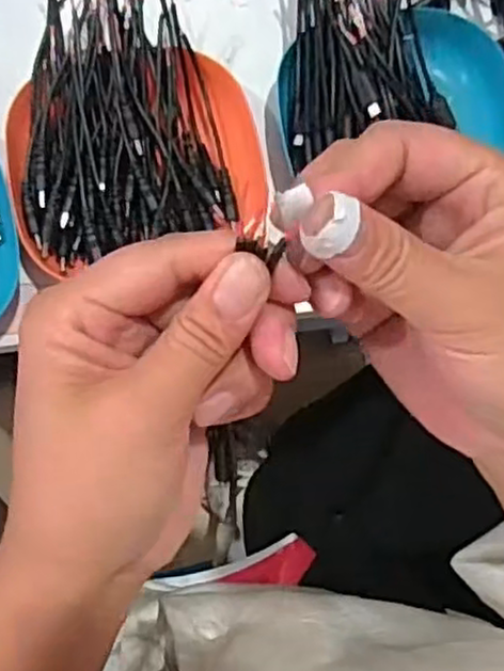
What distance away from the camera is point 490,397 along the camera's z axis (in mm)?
237

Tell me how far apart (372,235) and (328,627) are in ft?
0.625

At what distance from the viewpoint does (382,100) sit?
1.423ft

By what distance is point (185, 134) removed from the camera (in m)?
0.437

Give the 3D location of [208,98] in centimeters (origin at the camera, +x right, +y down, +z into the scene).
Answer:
(-2.6, -13.7, 44.4)

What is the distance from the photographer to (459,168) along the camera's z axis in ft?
0.771

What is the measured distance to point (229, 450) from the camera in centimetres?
86.6

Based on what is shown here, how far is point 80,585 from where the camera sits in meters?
0.227

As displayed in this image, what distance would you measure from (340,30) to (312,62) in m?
0.022

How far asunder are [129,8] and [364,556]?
15.28 inches

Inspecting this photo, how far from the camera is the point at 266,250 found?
0.223 metres

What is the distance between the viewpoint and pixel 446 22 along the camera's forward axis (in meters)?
0.467

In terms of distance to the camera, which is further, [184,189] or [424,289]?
[184,189]

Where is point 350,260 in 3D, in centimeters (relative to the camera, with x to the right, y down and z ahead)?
(2.7, -2.1, 22.2)

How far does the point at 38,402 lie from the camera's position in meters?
0.223

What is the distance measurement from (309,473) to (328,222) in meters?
0.501

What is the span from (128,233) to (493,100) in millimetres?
225

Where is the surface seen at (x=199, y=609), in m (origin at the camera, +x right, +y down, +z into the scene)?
(-0.025, 0.124, 0.347)

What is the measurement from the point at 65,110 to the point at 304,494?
399 mm
